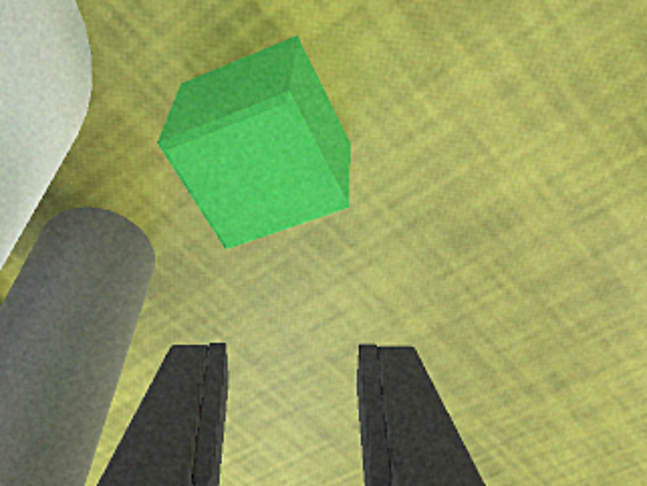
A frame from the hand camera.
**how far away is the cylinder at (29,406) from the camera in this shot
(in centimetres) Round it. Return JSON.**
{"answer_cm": 12}

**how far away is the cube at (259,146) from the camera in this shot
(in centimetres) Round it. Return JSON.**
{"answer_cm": 13}

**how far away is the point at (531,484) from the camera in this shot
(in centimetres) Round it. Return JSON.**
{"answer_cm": 22}

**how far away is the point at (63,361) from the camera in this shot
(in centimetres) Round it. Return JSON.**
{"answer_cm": 13}

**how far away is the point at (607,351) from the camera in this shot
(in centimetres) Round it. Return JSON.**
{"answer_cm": 19}

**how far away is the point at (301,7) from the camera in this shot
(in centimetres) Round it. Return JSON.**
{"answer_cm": 14}

